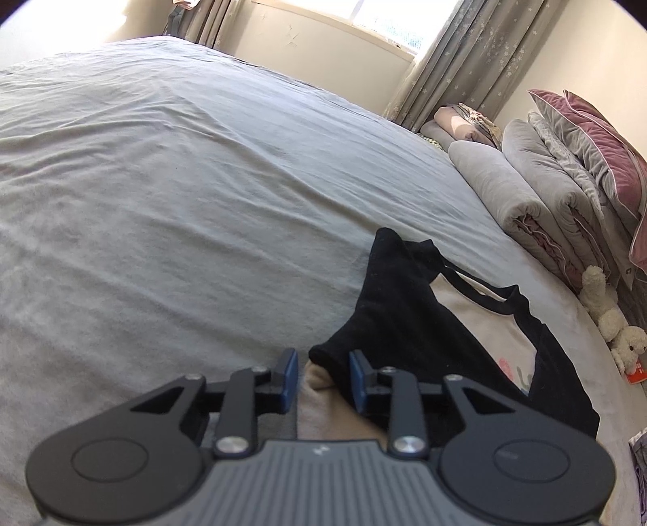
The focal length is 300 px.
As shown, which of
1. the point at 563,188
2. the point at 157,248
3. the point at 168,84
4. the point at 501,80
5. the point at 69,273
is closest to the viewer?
the point at 69,273

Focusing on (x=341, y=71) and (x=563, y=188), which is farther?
(x=341, y=71)

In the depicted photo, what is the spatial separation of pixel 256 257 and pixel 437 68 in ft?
7.513

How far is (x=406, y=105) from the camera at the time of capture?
73.44 inches

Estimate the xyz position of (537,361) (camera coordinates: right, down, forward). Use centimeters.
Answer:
(24.6, 8.7, 27.1)

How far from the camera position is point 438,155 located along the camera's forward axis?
103.9 cm

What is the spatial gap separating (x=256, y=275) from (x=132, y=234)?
3.46 inches

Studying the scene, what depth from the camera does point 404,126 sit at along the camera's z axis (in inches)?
78.23

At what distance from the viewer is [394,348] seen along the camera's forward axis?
0.602 ft

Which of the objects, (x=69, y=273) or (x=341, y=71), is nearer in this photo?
(x=69, y=273)

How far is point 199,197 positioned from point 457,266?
29.2 centimetres

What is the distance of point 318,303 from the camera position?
200mm

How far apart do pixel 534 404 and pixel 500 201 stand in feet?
2.019

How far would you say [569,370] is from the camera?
278 millimetres

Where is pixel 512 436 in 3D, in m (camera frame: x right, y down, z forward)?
(0.045, 0.035, 0.054)

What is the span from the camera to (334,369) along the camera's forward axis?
15.4 cm

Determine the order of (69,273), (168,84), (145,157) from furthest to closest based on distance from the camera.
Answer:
(168,84) > (145,157) > (69,273)

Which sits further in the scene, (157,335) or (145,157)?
(145,157)

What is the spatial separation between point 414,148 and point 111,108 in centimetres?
84.9

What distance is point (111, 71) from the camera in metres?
0.405

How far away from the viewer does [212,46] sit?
1586 mm

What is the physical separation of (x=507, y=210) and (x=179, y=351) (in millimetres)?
751

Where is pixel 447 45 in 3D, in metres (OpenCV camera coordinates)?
(0.899, -1.713, 1.505)
